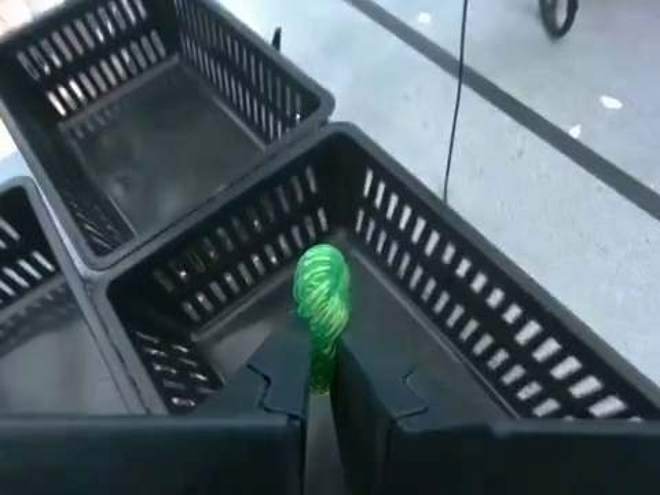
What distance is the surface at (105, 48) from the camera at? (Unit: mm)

Close to 240 mm.

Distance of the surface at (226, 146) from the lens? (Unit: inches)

The depth is 9.2 in.

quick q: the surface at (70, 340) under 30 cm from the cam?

yes

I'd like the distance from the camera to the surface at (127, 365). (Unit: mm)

Its depth is about 128 mm.

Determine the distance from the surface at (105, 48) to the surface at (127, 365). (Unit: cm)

I get 19.7 cm.

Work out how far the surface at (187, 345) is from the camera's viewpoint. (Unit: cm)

Estimated at 18.1 cm.

